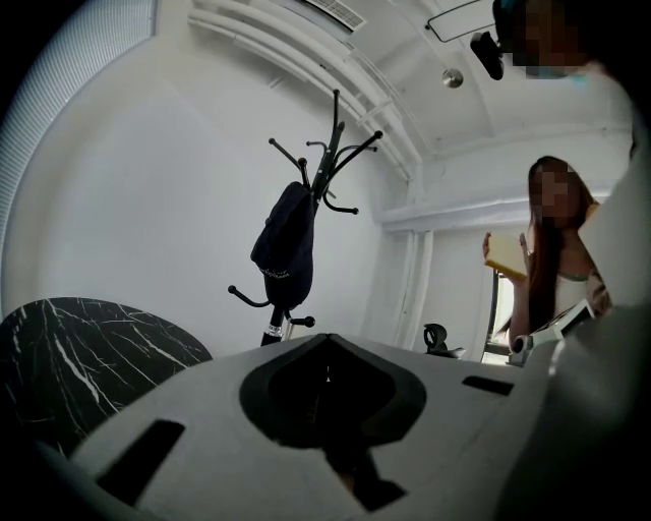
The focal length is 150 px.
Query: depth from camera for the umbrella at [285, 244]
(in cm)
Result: Roughly 28 cm.
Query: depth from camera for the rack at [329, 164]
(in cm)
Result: Roughly 42 cm.
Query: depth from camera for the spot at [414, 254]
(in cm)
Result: Roughly 147 cm.
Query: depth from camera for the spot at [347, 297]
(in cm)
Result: Roughly 136 cm.
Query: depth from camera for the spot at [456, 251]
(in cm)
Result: Roughly 122 cm.
